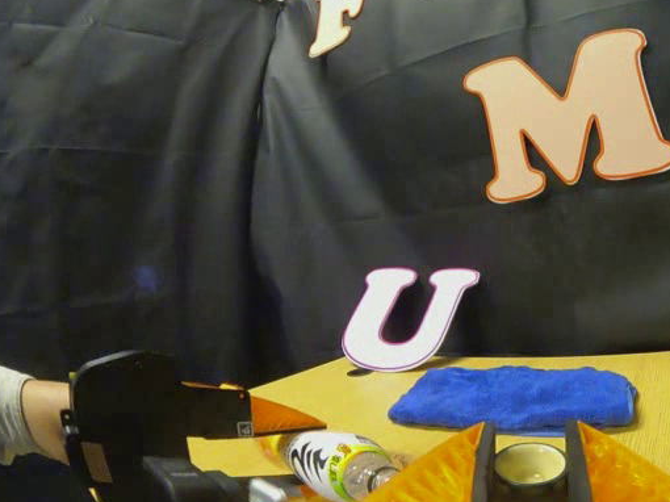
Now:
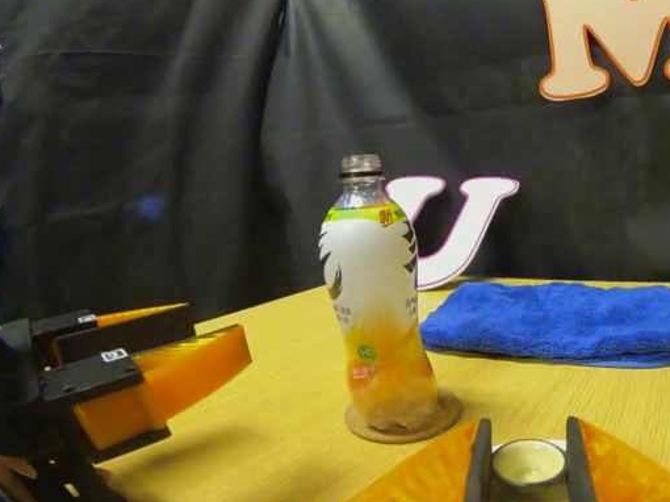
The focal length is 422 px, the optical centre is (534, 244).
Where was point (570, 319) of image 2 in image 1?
[507, 400]
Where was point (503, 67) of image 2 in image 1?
[456, 169]
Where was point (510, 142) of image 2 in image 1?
[468, 237]
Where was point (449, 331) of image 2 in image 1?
[414, 411]
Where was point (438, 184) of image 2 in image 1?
[410, 276]
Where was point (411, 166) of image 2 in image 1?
[386, 259]
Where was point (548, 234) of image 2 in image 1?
[510, 318]
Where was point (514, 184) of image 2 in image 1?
[475, 275]
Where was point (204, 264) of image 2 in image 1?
[210, 349]
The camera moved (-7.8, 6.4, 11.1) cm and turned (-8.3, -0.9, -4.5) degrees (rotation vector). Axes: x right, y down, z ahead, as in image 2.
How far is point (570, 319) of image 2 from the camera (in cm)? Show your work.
Same point in image 1: (507, 400)
Lens distortion: too large to triangulate
Depth by eye ≈ 44.2 cm
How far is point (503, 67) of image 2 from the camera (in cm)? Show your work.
Same point in image 1: (456, 169)
Lens distortion: too large to triangulate
Depth by eye ≈ 75.1 cm
